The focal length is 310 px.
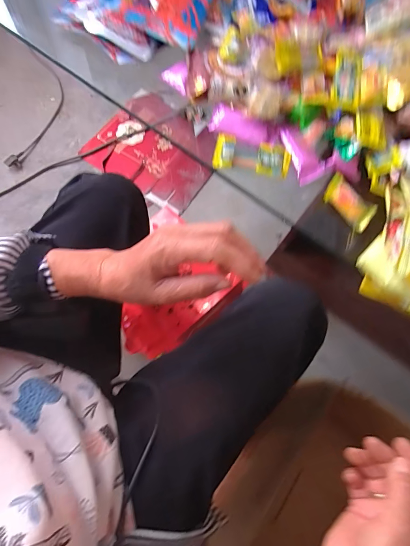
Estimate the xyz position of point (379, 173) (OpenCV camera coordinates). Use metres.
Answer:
(0.226, -0.129, 0.405)

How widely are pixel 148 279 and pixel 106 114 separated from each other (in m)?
0.981

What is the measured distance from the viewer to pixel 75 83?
1028 millimetres

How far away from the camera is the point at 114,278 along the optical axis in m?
0.274

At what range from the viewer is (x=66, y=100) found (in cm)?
104.0

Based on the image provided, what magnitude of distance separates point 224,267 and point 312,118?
28.4 cm

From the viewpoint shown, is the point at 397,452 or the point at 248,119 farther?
the point at 248,119

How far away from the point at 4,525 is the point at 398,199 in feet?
1.501

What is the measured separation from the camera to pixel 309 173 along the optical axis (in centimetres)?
40.5

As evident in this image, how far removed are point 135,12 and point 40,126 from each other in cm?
75.4

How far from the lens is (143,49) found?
0.447 metres

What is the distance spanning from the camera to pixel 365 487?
0.989 feet

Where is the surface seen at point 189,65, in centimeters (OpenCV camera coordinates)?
(-2.2, -28.7, 43.2)

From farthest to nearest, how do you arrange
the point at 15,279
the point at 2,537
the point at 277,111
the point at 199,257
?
the point at 277,111 > the point at 15,279 > the point at 199,257 > the point at 2,537

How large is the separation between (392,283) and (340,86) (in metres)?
0.268

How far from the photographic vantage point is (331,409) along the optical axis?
529mm

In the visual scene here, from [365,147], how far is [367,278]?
17.2 cm

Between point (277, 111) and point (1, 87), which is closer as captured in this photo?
point (277, 111)

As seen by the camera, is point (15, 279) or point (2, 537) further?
point (15, 279)

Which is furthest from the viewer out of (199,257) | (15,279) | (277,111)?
(277,111)

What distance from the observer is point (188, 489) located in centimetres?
35.2

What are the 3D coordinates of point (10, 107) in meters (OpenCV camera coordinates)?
(-0.657, -0.560, 1.056)

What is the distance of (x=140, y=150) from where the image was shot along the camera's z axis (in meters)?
1.017
